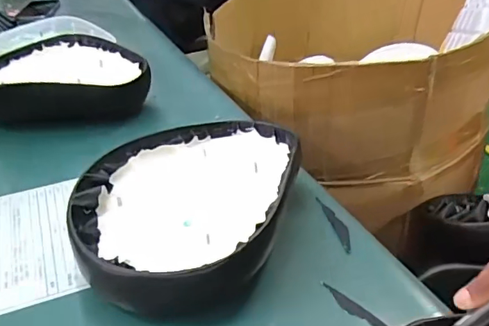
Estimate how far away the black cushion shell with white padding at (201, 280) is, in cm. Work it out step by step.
Edge pixels: (66, 218), (280, 218)
Actual span ≈ 23.7 cm
Span in pixels = 280 − 66 = 214 px
Focal length ≈ 490 px
Distance = focal length × actual span ÷ span in pixels = 490 × 23.7 ÷ 214 = 54.3 cm
